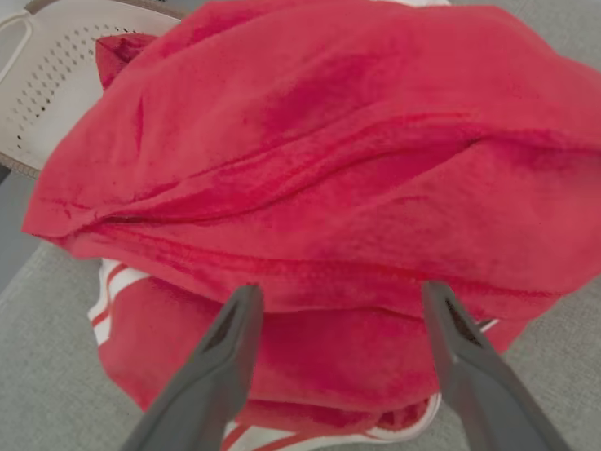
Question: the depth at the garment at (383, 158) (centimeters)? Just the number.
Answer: 13.8

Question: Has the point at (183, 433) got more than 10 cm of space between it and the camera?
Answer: No.

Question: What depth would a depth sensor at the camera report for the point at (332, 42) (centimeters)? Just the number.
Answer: 14.6

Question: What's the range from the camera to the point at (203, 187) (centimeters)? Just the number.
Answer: 14.6

